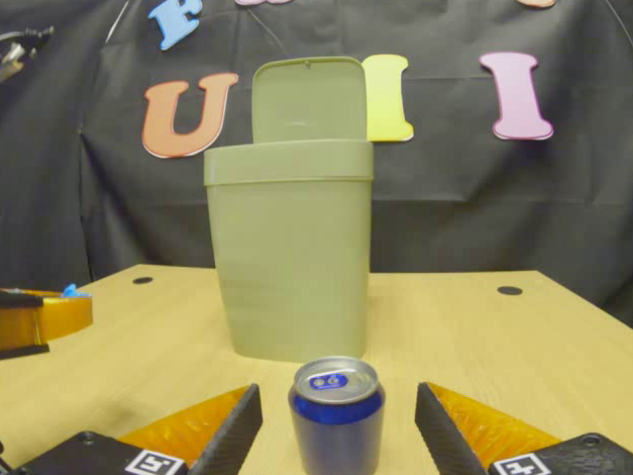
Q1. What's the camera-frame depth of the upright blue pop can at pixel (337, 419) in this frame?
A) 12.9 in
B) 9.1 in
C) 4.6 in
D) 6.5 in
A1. D)

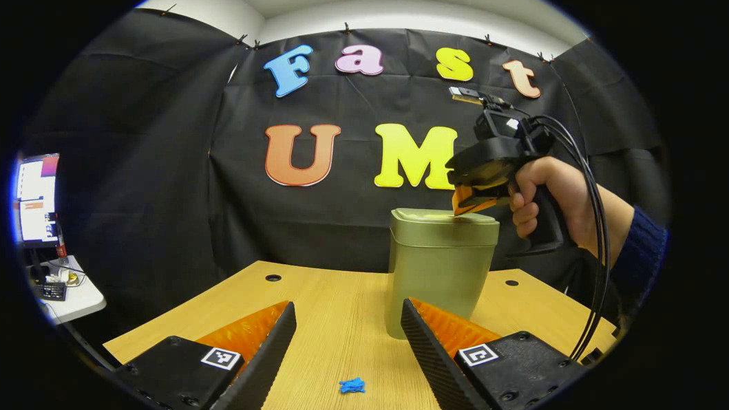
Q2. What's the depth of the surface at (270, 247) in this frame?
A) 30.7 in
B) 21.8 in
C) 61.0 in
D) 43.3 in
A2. A)

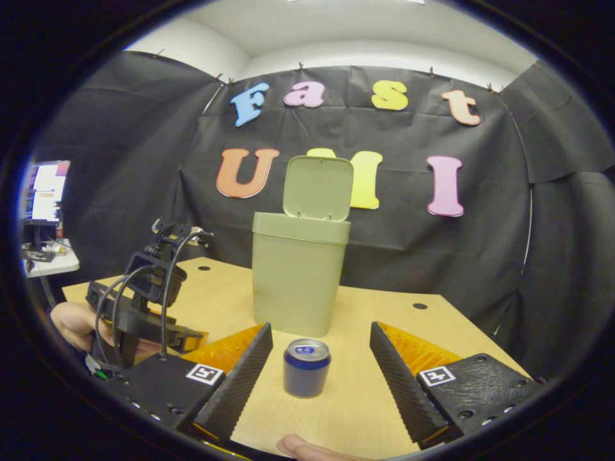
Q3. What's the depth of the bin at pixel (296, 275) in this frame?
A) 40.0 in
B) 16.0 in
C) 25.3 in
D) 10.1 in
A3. B)

